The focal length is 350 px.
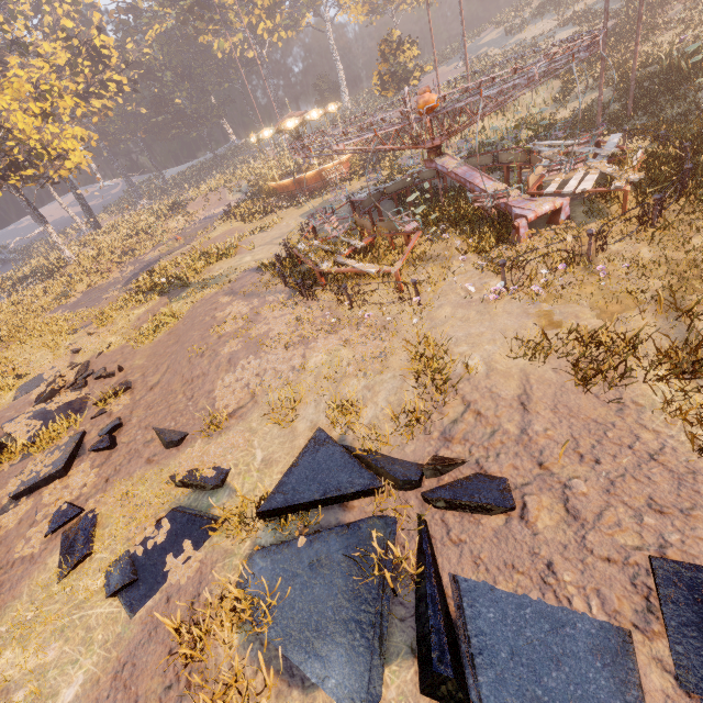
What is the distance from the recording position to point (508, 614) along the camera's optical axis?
149 inches

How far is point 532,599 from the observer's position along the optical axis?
12.6 feet

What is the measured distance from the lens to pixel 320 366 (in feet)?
26.8

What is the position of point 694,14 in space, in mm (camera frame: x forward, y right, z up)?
(23250, 22705, 22269)

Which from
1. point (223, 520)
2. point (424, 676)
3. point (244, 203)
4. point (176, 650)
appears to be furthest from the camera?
point (244, 203)

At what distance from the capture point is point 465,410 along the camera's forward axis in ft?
19.4

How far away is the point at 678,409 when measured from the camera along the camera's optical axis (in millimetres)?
4840

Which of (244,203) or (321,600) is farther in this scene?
(244,203)

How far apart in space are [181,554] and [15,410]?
11352 millimetres

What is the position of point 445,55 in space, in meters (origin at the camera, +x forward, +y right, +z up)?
(55.31, 14.78, 46.58)

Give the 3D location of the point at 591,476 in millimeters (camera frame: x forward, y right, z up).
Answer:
(4676, 3193, -1658)

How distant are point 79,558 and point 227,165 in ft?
231

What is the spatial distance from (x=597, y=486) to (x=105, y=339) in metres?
17.1

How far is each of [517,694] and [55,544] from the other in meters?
7.95

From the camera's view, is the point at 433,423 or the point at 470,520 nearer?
the point at 470,520

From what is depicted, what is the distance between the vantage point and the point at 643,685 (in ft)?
10.3

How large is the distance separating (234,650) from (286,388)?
186 inches

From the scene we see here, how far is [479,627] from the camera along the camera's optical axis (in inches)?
148

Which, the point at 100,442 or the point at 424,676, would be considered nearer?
the point at 424,676

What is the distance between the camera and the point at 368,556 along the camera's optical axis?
4.45 metres

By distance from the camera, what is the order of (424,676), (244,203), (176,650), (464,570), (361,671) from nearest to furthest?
(424,676) < (361,671) < (464,570) < (176,650) < (244,203)

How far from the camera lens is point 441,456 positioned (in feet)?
18.4

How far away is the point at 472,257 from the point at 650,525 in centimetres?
765
